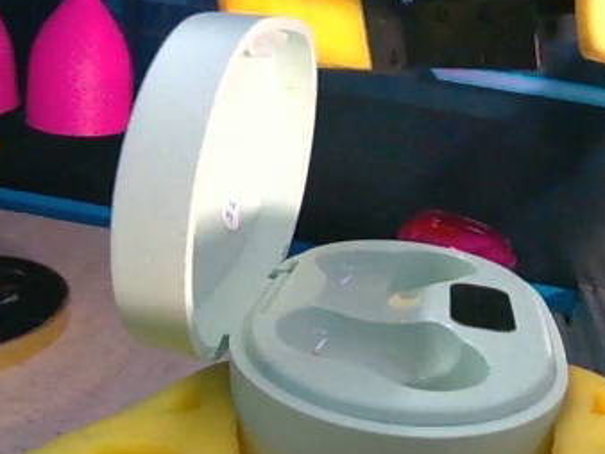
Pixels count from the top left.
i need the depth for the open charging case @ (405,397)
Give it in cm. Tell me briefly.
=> The open charging case @ (405,397) is at a depth of 6.7 centimeters.
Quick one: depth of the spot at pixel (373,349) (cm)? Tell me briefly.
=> Relative to the camera, the spot at pixel (373,349) sits at a depth of 7.6 centimeters.
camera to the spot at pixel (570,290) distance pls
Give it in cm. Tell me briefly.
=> The estimated depth of the spot at pixel (570,290) from the camera is 73.8 centimeters.
